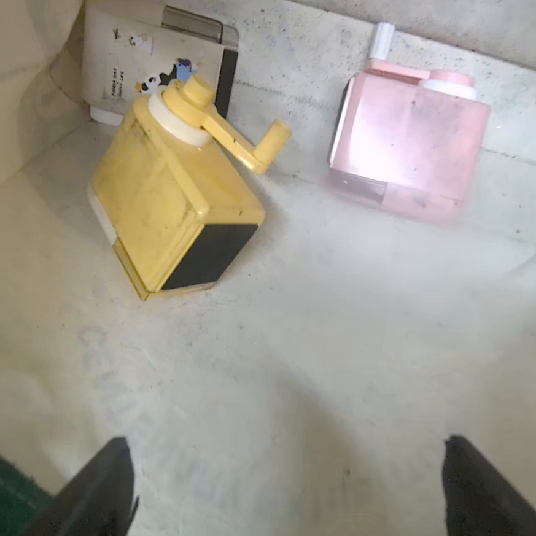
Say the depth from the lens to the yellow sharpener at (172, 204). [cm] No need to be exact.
18
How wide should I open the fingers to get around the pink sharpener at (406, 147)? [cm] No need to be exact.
8
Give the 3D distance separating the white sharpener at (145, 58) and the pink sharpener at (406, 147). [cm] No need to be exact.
15
